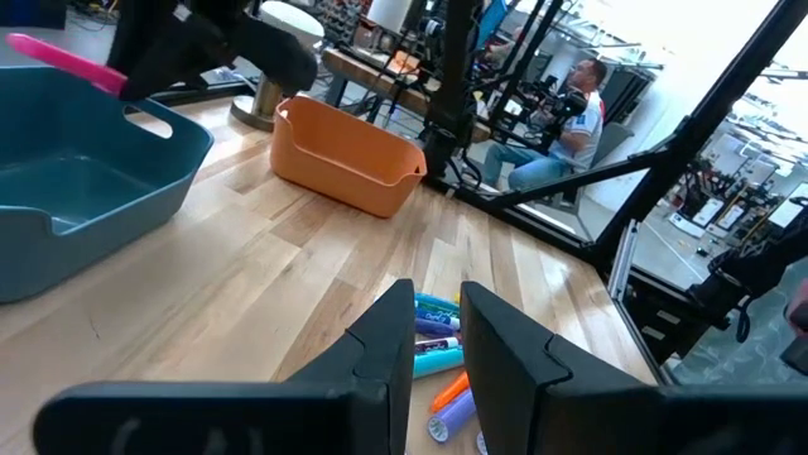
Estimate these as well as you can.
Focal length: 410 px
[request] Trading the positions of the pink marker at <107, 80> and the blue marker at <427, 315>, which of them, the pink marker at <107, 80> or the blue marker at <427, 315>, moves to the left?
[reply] the blue marker
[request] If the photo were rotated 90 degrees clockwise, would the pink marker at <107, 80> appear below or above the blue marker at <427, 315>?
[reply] above
